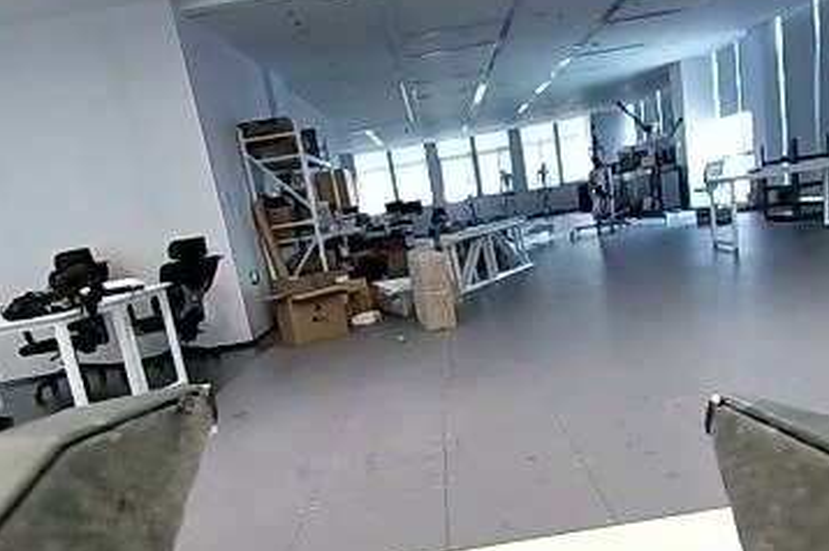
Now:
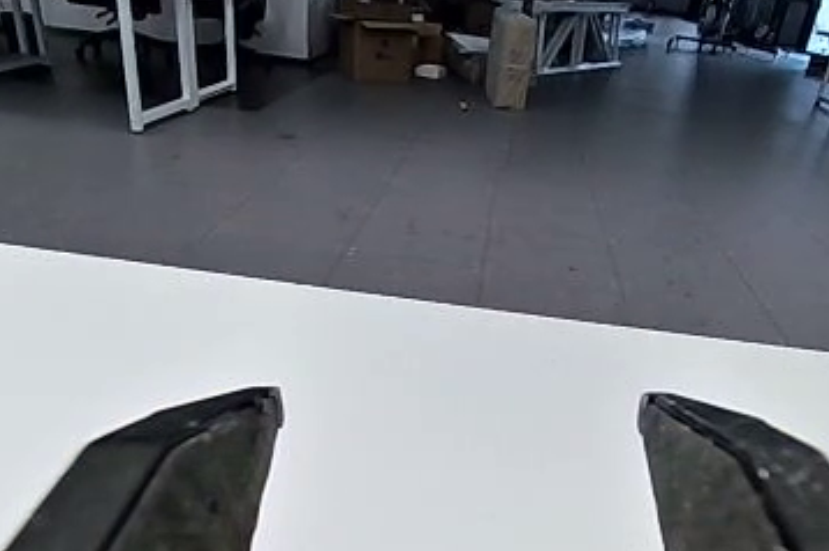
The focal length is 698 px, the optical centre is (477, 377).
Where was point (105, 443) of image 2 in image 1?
on the gripper
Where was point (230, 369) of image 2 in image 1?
out of view
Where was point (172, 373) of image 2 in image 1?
out of view
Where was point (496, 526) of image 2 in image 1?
out of view
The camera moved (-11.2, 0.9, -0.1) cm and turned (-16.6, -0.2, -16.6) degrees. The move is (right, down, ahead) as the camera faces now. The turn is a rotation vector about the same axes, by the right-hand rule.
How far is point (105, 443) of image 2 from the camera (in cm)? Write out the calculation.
Match in image 1: it moves with the camera, so can't triangulate
Estimated depth ≈ 7.2 cm
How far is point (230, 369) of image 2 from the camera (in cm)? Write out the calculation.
Match in image 1: out of view, so can't triangulate
Estimated depth ≈ 38.0 cm
